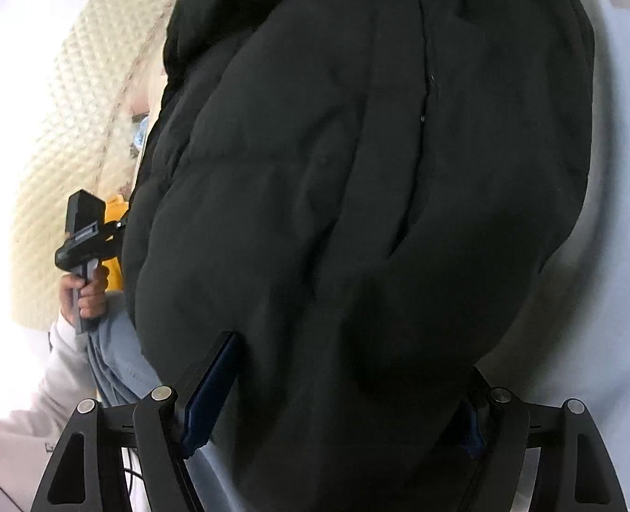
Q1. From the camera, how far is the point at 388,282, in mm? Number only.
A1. 94

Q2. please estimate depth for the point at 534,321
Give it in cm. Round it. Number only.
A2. 9

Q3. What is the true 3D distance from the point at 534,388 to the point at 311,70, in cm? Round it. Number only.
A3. 20

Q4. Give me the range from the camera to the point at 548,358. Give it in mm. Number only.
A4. 84

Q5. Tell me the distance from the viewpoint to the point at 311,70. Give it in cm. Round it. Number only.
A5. 14

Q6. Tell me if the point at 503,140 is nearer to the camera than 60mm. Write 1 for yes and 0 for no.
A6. 0

